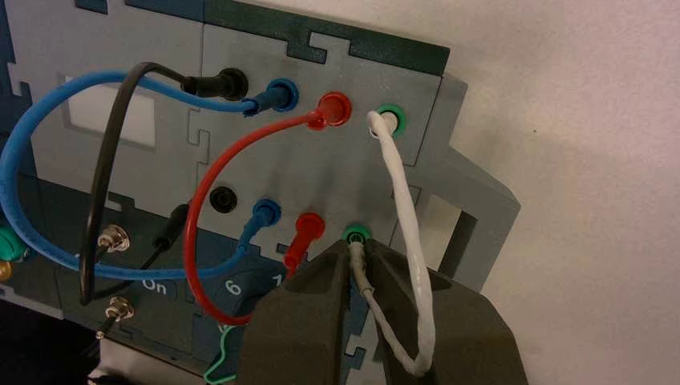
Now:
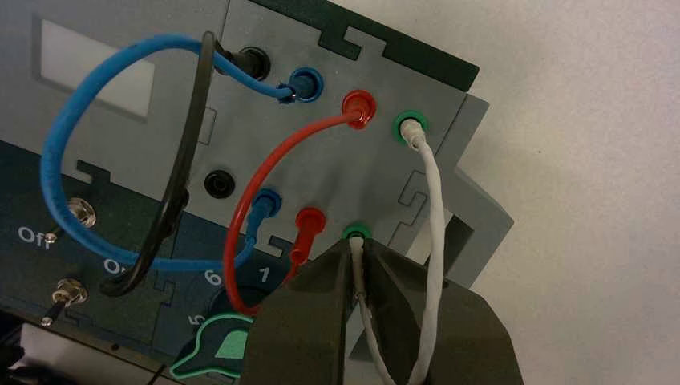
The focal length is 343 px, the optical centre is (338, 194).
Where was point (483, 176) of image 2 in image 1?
[487, 165]
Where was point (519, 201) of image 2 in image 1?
[529, 186]
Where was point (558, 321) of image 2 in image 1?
[597, 310]
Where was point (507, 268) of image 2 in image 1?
[528, 257]
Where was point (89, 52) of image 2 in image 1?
[106, 100]
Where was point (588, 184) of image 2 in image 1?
[602, 160]
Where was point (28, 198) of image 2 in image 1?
[78, 225]
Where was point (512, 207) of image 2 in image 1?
[523, 193]
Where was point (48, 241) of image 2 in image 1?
hidden
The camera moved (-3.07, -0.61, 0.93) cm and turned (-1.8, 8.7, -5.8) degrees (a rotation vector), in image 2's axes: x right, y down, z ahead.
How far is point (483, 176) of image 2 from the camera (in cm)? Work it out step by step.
Match in image 1: (487, 165)
Lens distortion: small
With the camera's turn undone = (487, 165) rotated by (1.8, -8.7, 5.8) degrees = (431, 168)
Parallax in x = 431 − 483 = -52 px
Pixels from centre = 431 − 338 = 93 px
Depth = (focal length × move right − pixels from centre × move ahead) ÷ parallax = (343 × (-3.07) − 93 × 0.93) ÷ (-52) = (-1053.01 − 86.49) ÷ (-52) = -1139.5 ÷ (-52) = 21.9 cm
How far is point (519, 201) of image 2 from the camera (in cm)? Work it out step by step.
Match in image 1: (529, 186)
Lens distortion: small
With the camera's turn undone = (529, 186) rotated by (1.8, -8.7, 5.8) degrees = (466, 192)
Parallax in x = 466 − 519 = -53 px
Pixels from centre = 466 − 338 = 128 px
Depth = (focal length × move right − pixels from centre × move ahead) ÷ parallax = (343 × (-3.07) − 128 × 0.93) ÷ (-53) = (-1053.01 − 119.04) ÷ (-53) = -1172.05 ÷ (-53) = 22.1 cm
